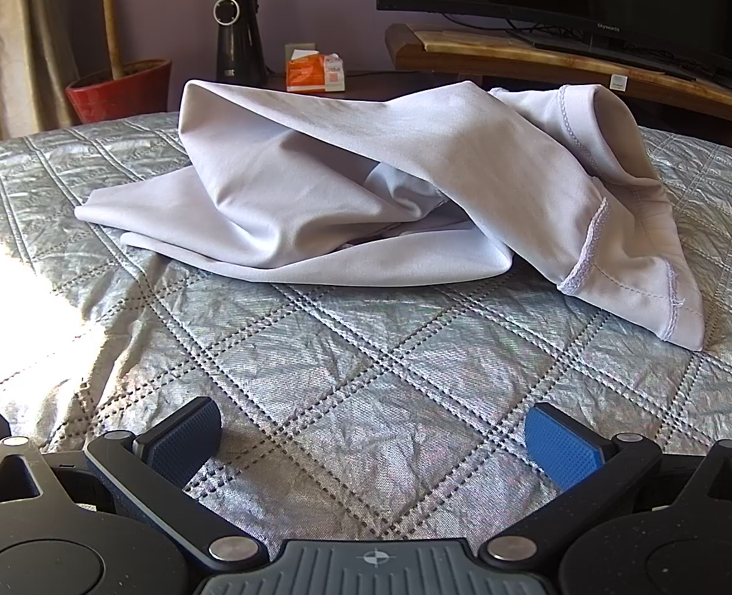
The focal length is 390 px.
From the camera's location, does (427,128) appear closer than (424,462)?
No

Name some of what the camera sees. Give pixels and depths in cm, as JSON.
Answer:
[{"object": "pale lilac garment", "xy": [352, 194], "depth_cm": 18.9}, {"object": "silver quilted bedspread", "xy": [377, 370], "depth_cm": 15.3}]

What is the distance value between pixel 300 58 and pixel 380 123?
2.569 ft

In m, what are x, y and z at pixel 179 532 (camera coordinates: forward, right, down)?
(0.059, -0.030, 0.038)

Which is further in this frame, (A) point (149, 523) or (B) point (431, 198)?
(B) point (431, 198)

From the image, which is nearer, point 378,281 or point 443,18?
point 378,281

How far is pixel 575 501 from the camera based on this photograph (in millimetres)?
62

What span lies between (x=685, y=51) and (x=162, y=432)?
123.7 centimetres

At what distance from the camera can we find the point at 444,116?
178mm

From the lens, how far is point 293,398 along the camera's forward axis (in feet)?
0.474

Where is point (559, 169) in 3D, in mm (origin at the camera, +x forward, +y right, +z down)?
(162, 79, -53)

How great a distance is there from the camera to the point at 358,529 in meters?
0.109

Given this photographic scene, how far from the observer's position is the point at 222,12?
80.0cm

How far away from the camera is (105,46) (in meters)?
0.925

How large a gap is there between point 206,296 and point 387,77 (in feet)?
2.940

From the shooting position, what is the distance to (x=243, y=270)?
0.617 ft

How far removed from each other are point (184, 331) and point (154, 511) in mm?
114

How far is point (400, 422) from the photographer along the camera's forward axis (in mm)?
137
